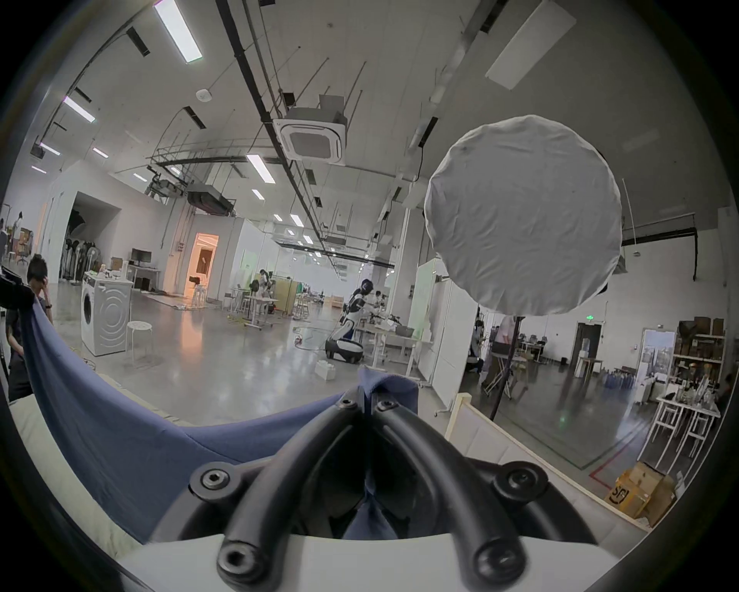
Prompt: What depth would a depth sensor at the camera report for the spot at pixel column 393, row 234?
1. 6.88 m
2. 19.91 m
3. 11.71 m
Response: 1.

Prompt: What depth would a depth sensor at the camera report for the spot at pixel column 345, row 287?
1. 6.86 m
2. 3.94 m
Response: 1.

Prompt: What depth would a depth sensor at the camera report for the spot at pixel column 362, row 307?
1. 4.03 m
2. 1.90 m
3. 0.89 m
Response: 1.

Prompt: What depth would a depth sensor at the camera report for the spot at pixel column 221, row 420?
1. 1.35 m
2. 0.88 m
3. 0.58 m
Response: 1.

Prompt: What depth would a depth sensor at the camera report for the spot at pixel column 285, row 188?
1. 2.19 m
2. 4.31 m
3. 6.04 m
4. 3.07 m
Response: 3.

